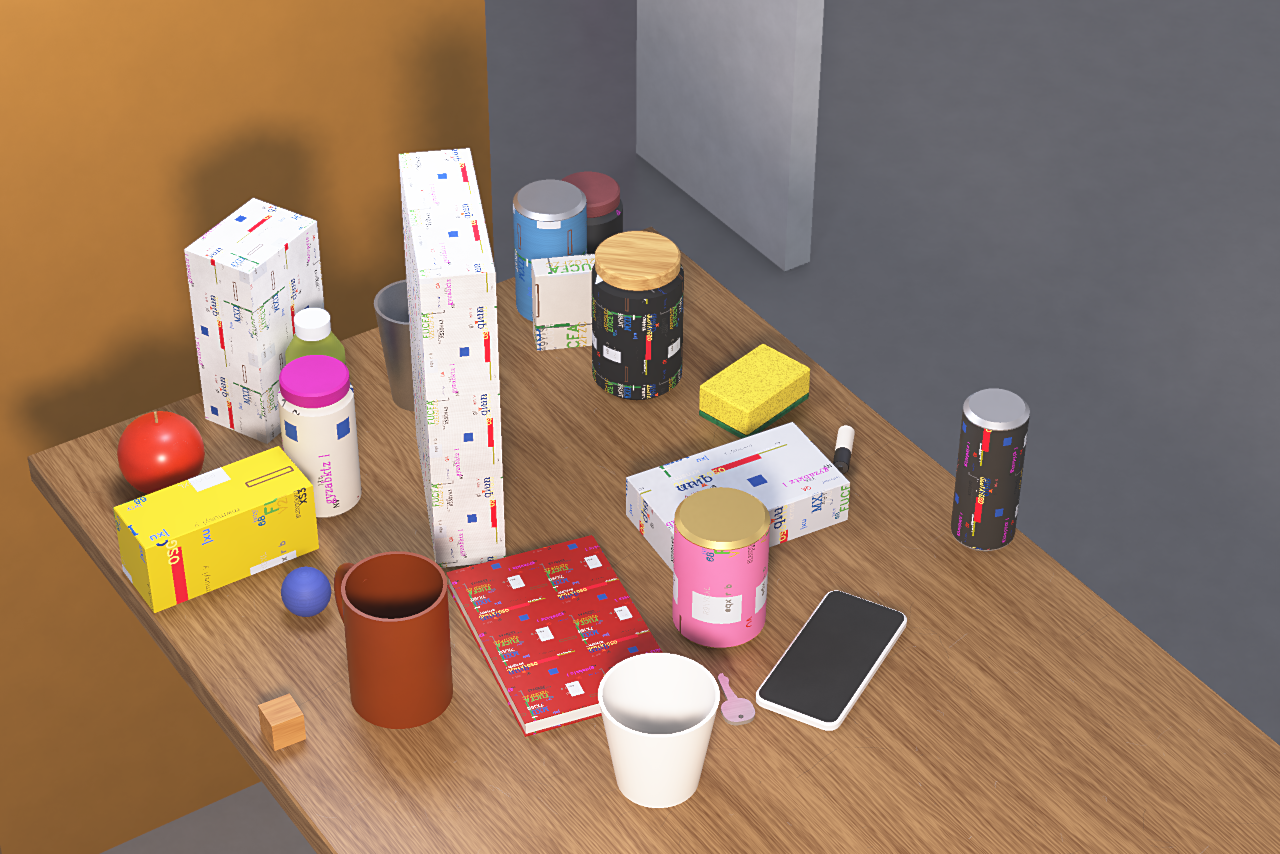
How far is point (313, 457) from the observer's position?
209.9cm

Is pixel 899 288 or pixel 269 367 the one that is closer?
pixel 269 367

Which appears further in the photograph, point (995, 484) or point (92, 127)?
point (92, 127)

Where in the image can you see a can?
(989, 469)

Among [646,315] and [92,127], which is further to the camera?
[92,127]

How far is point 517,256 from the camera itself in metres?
2.33

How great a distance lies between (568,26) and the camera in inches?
178.39

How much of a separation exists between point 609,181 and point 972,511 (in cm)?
51.1

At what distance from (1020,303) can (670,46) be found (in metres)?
0.67

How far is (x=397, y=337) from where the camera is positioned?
2.20m

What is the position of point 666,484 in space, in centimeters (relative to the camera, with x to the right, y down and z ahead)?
(2.2, 4.7, 211.8)

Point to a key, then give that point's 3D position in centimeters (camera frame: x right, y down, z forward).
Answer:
(735, 705), at (7.3, 21.3, 196.8)

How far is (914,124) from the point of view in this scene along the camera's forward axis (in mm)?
4277

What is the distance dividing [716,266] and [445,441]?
1.96m

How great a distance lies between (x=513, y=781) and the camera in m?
1.91

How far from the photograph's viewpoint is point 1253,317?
3.85 m

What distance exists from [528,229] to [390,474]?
26.7 cm

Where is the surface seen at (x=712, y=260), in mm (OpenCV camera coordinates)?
(111, -256, 3959)

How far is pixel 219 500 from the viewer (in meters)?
2.06
